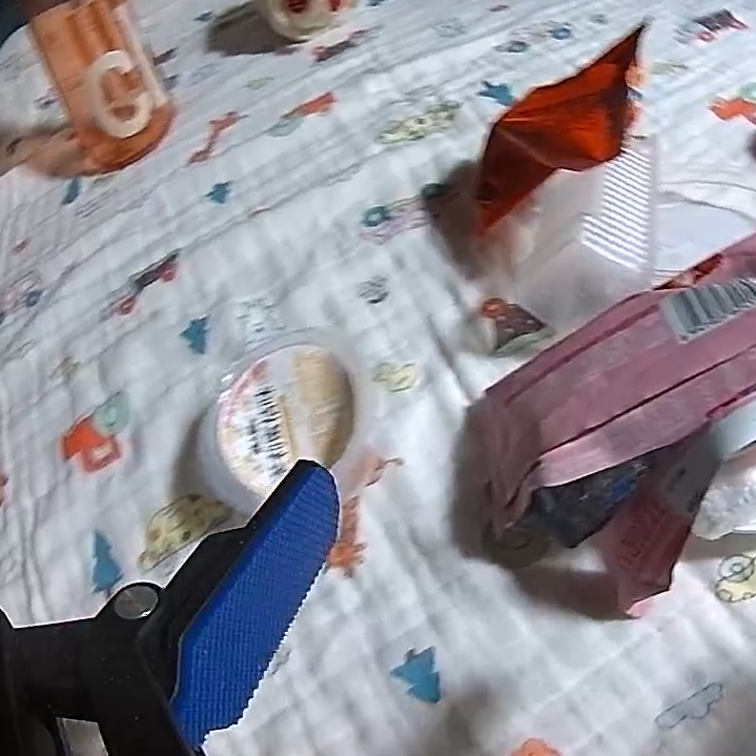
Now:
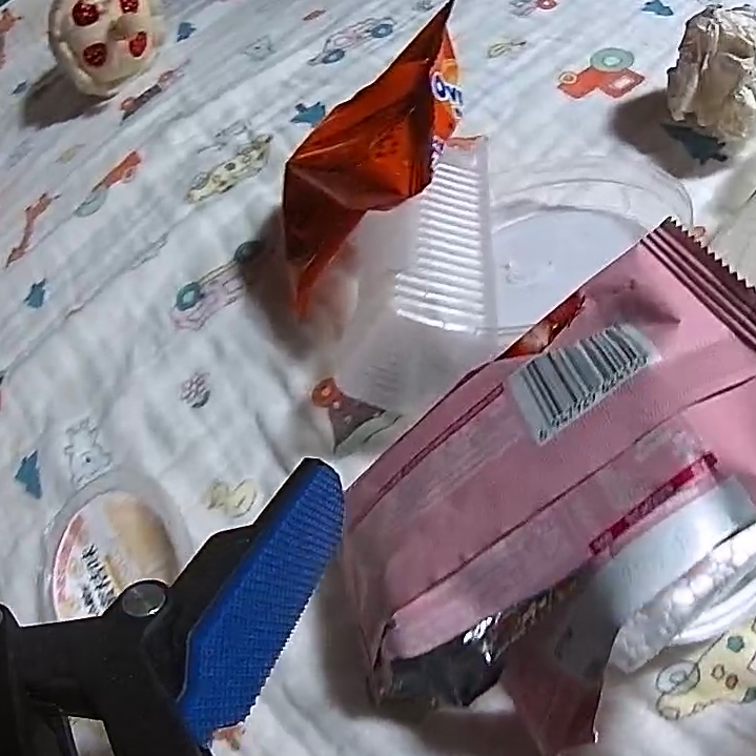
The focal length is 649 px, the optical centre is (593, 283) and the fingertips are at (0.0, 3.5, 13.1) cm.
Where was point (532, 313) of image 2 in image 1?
[681, 264]
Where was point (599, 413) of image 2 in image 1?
[728, 327]
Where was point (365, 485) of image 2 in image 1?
[523, 373]
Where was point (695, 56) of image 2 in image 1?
out of view
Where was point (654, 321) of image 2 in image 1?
out of view
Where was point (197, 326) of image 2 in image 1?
[381, 240]
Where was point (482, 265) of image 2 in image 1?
[647, 225]
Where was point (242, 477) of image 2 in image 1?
[407, 361]
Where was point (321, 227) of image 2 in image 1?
[514, 179]
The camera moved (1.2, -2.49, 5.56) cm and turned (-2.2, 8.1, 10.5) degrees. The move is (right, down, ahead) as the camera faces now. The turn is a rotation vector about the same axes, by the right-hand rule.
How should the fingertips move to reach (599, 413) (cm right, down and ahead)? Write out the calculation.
Match in image 1: (728, 327)
Lens distortion: small
With the camera's turn undone = (728, 327) rotated by (2.2, -8.1, -10.5) degrees = (638, 285)
Disparity in y = 285 − 413 = -128 px
Pixels from centre = 285 − 283 = 2 px
Depth = (focal length × move down − pixels from centre × move ahead) / disparity = (649 × (-2.49) − 2 × 5.56) / (-128) = (-1616.01 − 11.12) / (-128) = -1627.13 / (-128) = 12.7 cm
Right of the camera = (x − centre x) × depth / focal length = (599 − 593) × 12.7 / 649 = 0.1 cm
Down from the camera = (y − centre y) × depth / focal length = (413 − 283) × 12.7 / 649 = 2.5 cm
Offset = (right, down, depth) − fingertips = (0.1, 2.5, 12.7) − (0.0, 3.5, 13.1) = (0.1, -1.0, -0.4) cm
Between the fingers? yes
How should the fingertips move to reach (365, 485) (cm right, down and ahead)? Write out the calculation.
Match in image 1: (523, 373)
Lens distortion: too large to triangulate
Estimated depth ≈ 15.5 cm
Right of the camera ≈ -5.9 cm
Down from the camera ≈ 5.2 cm
Offset = (right, down, depth) − fingertips = (-5.9, 5.2, 15.5) − (0.0, 3.5, 13.1) = (-5.9, 1.7, 2.4) cm
Between the fingers? no
